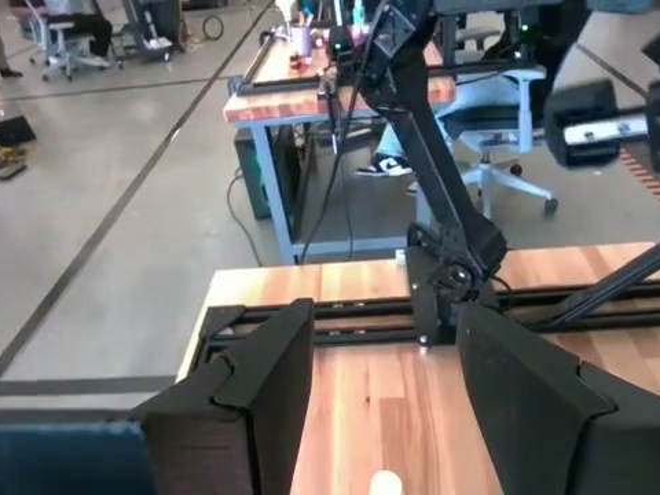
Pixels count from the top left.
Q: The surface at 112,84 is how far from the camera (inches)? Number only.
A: 185.1
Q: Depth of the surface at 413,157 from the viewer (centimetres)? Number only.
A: 51.8
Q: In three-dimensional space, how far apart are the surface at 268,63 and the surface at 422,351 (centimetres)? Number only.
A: 152.7
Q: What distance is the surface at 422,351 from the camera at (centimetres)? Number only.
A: 62.1
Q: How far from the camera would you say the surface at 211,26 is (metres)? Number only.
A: 5.929
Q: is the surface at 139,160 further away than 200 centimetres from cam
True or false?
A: true
